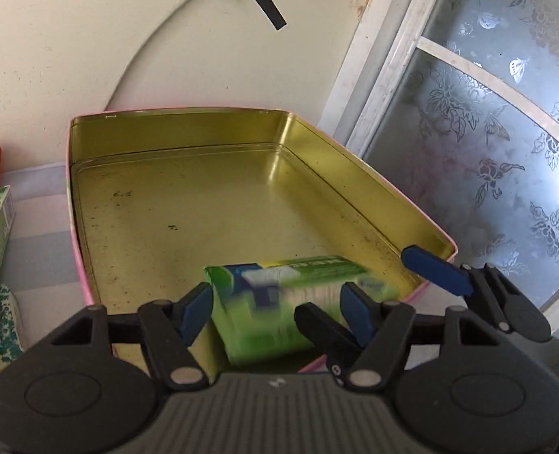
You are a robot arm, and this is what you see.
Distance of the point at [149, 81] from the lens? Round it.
around 0.30m
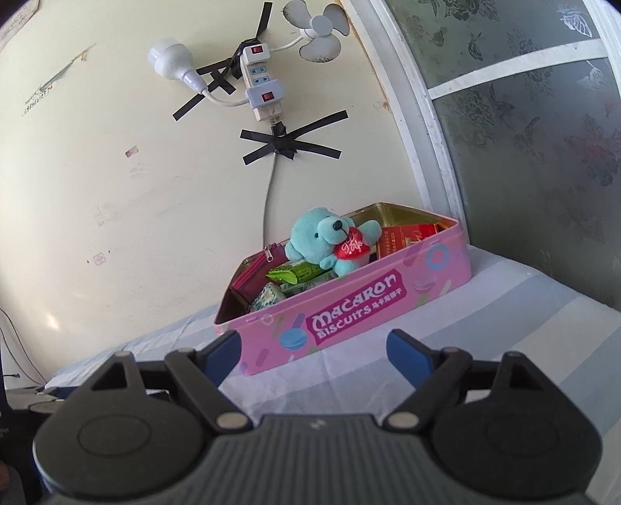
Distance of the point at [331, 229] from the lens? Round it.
around 0.33m
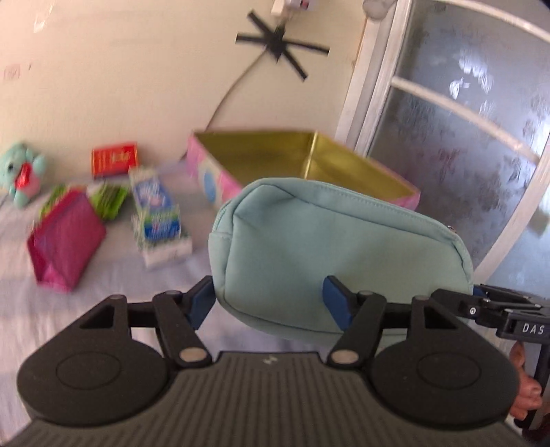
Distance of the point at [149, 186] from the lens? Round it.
around 0.28m
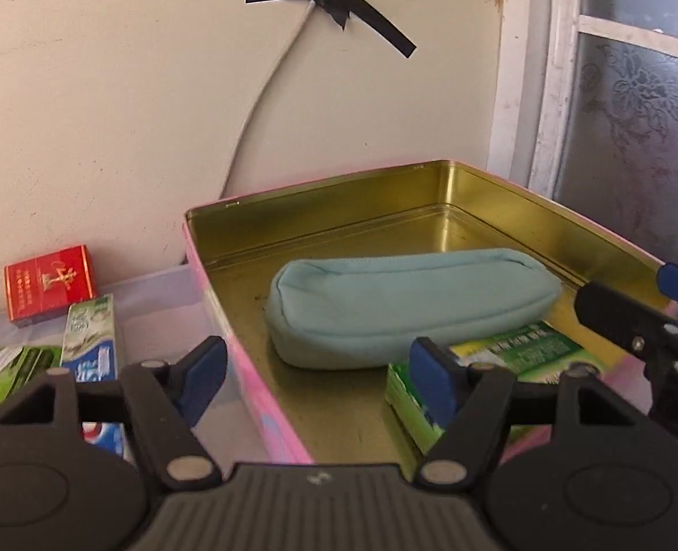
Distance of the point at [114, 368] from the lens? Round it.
around 0.21m
